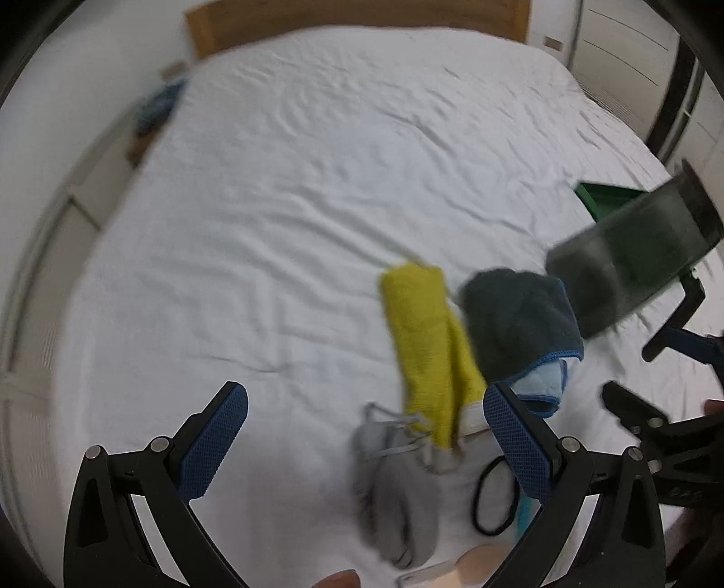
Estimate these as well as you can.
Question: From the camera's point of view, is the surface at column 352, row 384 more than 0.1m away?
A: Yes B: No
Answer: A

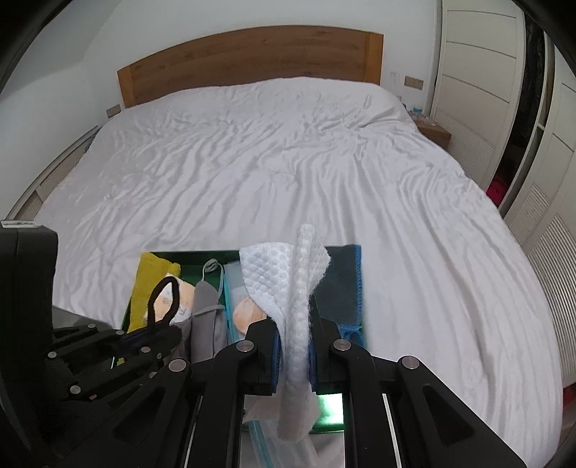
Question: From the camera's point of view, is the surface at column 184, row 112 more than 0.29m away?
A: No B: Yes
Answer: B

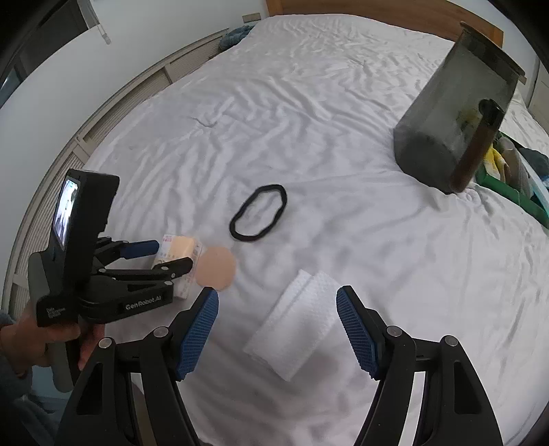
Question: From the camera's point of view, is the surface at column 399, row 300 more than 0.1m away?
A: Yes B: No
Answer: A

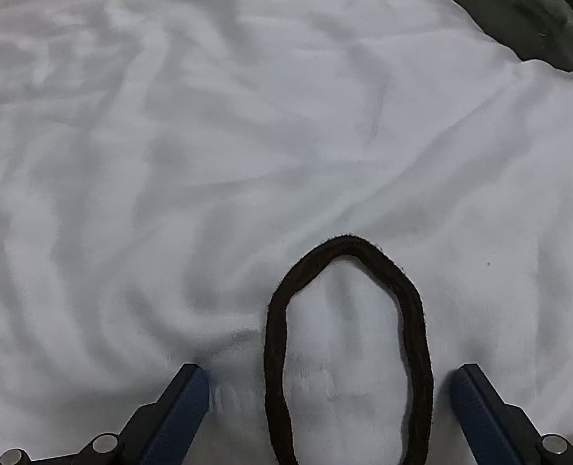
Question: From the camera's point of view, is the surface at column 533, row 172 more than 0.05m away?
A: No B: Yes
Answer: B

